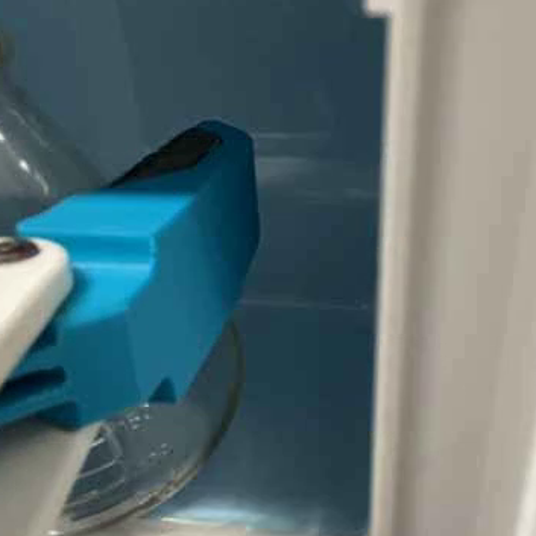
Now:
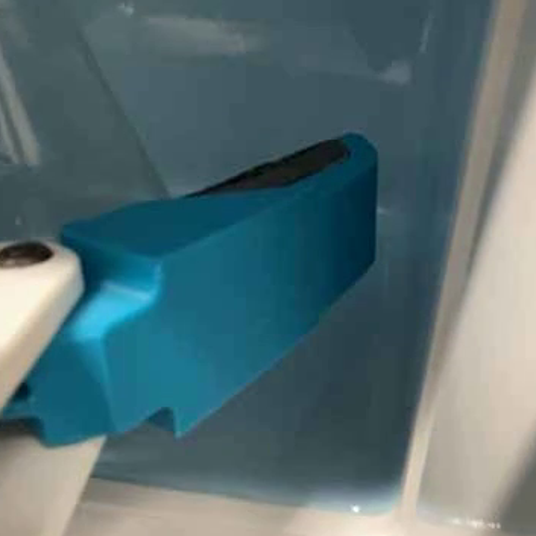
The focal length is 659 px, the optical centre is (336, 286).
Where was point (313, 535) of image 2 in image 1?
out of view
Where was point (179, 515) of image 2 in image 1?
out of view
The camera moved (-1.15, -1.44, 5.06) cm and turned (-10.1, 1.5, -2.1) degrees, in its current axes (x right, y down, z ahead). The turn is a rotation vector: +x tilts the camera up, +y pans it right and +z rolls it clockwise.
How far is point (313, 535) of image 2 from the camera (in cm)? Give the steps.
In image 1: out of view, so can't triangulate
Depth ≈ 15.5 cm
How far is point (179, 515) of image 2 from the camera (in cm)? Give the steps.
In image 1: out of view, so can't triangulate
Depth ≈ 15.8 cm
